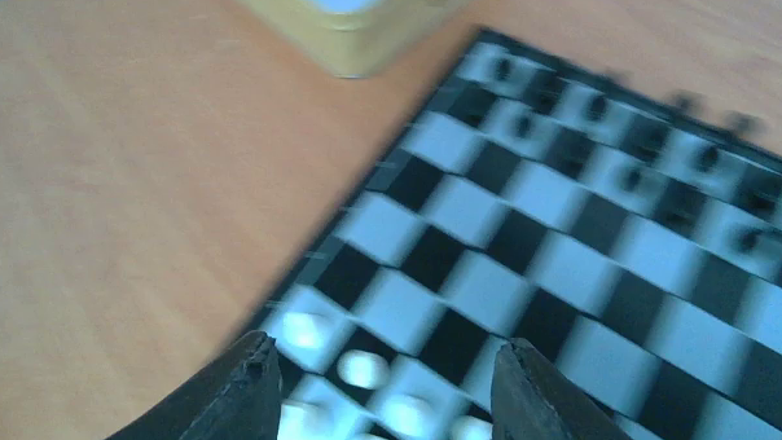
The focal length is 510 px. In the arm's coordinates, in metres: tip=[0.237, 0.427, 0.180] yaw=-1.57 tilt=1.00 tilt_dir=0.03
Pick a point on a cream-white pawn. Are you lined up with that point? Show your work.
Cream-white pawn: at (364, 369)
Spot straight below the gripper: (410, 421)
Offset right in the picture ≈ -0.021 m
Offset up in the picture ≈ 0.022 m
Picture right, in the arm's axes = (cos(yaw), sin(yaw)) = (cos(-1.57), sin(-1.57)) = (0.001, -1.000)
Picture up, in the arm's axes = (-sin(yaw), cos(yaw)) = (1.000, 0.001)
Move = offset right × picture right + offset up × picture up = -0.021 × (0.001, -1.000) + 0.022 × (1.000, 0.001) = (0.022, 0.021) m
Target = tip + move = (0.237, 0.427) + (0.022, 0.021) = (0.259, 0.448) m
Length of the move = √(0.022² + 0.021²) = 0.030 m
Lined up (within 0.02 m)? 0.030 ≥ 0.02, so no
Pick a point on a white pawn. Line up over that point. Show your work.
White pawn: at (470, 432)
Spot straight below the gripper: (410, 421)
Offset right in the picture ≈ 0.027 m
Offset up in the picture ≈ -0.005 m
Picture right, in the arm's axes = (cos(yaw), sin(yaw)) = (cos(-1.57), sin(-1.57)) = (0.001, -1.000)
Picture up, in the arm's axes = (-sin(yaw), cos(yaw)) = (1.000, 0.001)
Move = offset right × picture right + offset up × picture up = 0.027 × (0.001, -1.000) + (-0.005) × (1.000, 0.001) = (-0.005, -0.027) m
Target = tip + move = (0.237, 0.427) + (-0.005, -0.027) = (0.232, 0.400) m
Length of the move = √((-0.005)² + (-0.027)²) = 0.027 m
Lined up before the move (within 0.02 m)? 0.027 ≥ 0.02, so no
